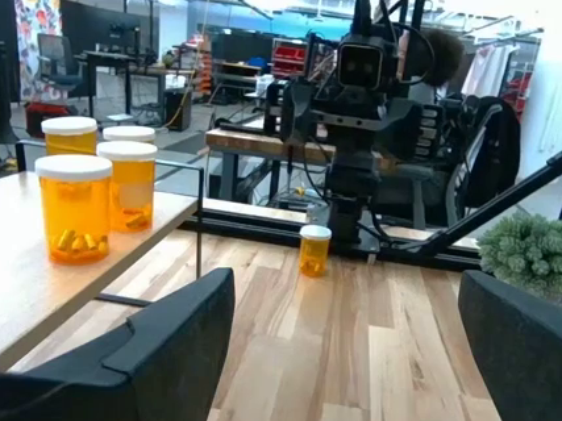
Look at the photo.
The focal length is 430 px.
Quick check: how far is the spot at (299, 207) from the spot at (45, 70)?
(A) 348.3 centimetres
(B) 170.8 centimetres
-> A
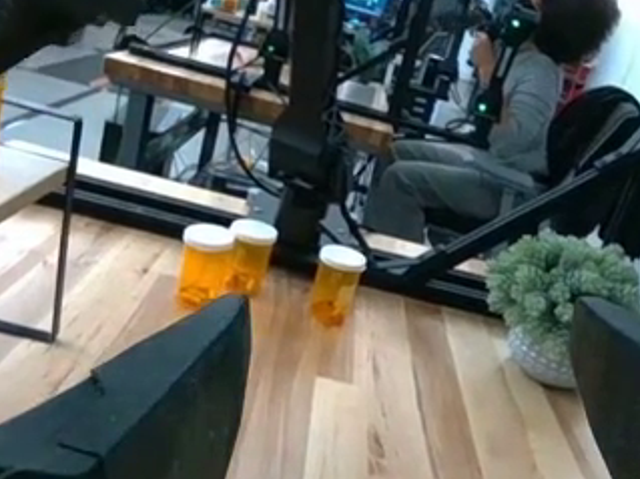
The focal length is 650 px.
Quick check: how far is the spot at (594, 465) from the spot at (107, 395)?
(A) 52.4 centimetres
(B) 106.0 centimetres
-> A
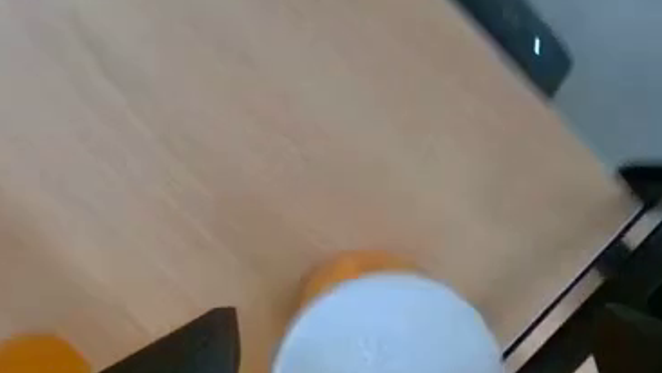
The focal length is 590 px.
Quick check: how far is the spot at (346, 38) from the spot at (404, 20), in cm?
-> 1.7 centimetres
